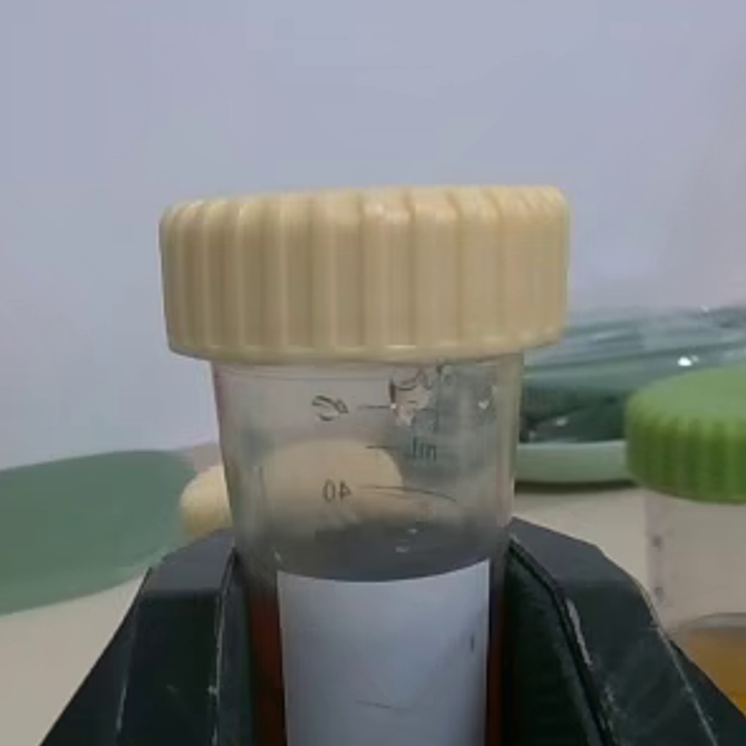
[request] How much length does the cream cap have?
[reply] 31mm.
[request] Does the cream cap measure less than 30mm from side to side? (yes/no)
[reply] Yes.
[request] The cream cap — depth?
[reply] 70mm.
